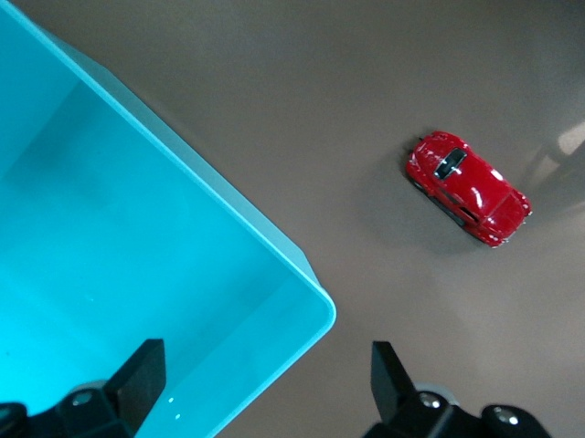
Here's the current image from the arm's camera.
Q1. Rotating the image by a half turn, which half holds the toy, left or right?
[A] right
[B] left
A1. [B]

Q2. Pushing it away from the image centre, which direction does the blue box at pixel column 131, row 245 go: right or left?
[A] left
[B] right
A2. [A]

